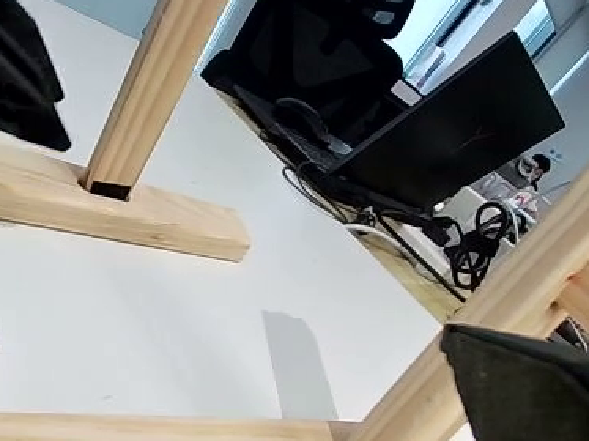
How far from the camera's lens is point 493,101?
68.1 cm

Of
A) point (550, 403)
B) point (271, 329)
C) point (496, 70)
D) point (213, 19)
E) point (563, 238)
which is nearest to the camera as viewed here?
point (550, 403)

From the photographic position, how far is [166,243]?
28.1cm

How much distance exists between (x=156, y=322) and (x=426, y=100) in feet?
1.576

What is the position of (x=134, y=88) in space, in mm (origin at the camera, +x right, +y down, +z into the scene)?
(-76, -62, 233)

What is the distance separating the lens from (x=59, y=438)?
0.379 feet

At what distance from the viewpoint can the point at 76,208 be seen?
233 millimetres

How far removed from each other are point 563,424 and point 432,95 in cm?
58.2

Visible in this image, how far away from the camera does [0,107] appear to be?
6.56 inches

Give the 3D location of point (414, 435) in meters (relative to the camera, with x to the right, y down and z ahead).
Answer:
(0.045, 0.080, 0.178)

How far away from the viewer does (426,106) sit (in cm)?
62.3

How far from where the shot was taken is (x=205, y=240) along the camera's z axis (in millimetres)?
298

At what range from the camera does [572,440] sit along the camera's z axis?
0.064m

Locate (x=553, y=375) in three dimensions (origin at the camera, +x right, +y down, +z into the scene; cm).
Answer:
(3.5, 2.1, 6.9)

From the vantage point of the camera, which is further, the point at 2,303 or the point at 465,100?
the point at 465,100

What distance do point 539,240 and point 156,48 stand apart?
175 millimetres

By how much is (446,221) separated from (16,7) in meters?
0.659

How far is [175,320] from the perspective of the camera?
0.770ft

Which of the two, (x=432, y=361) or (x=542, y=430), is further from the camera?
(x=432, y=361)

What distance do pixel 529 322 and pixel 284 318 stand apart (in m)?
0.159

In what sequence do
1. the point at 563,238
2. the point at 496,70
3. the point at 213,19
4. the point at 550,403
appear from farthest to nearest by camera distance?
the point at 496,70 → the point at 213,19 → the point at 563,238 → the point at 550,403

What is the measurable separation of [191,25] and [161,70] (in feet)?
0.075

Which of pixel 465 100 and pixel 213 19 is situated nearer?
pixel 213 19
